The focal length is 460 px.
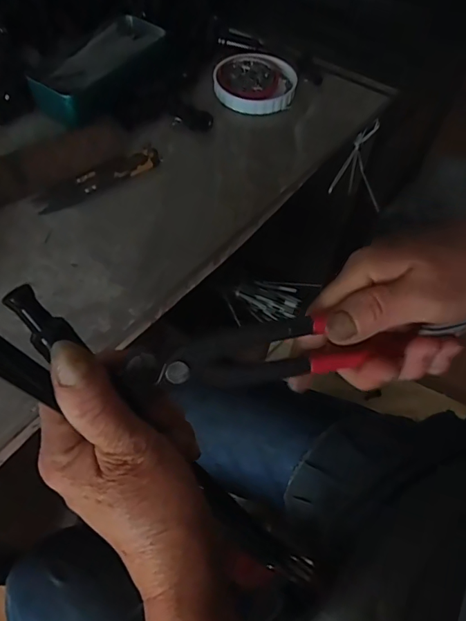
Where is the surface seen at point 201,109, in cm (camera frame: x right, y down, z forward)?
(-3.2, -20.7, 48.0)

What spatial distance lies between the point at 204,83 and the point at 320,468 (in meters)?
0.430

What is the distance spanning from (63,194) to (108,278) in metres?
0.108

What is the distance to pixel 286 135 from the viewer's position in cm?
48.5

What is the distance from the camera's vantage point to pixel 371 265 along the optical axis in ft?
0.820

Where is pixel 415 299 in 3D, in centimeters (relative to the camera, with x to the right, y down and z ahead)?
(9.4, -0.5, 23.5)

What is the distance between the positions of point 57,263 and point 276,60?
35.2 centimetres

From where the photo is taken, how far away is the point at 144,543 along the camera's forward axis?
0.206 meters

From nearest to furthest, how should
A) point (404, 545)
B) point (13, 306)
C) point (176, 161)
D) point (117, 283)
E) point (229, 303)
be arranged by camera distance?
point (13, 306), point (404, 545), point (117, 283), point (176, 161), point (229, 303)

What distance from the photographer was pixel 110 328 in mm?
348

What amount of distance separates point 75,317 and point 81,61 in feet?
0.959

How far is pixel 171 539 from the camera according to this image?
20.7 centimetres

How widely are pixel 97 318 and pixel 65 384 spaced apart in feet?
0.498

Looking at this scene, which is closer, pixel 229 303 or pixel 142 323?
pixel 142 323

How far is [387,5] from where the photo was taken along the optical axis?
57.6 cm

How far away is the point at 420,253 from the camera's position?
3.423 ft

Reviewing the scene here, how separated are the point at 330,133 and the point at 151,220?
9.12 inches

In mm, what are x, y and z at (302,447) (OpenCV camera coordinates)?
(71, 140, 464)

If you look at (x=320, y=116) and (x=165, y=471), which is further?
(x=320, y=116)

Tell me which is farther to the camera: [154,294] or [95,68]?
[95,68]

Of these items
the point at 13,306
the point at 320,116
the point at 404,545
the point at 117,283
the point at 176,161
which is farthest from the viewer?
the point at 320,116

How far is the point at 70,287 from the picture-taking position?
0.366m

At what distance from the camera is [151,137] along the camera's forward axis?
468 mm
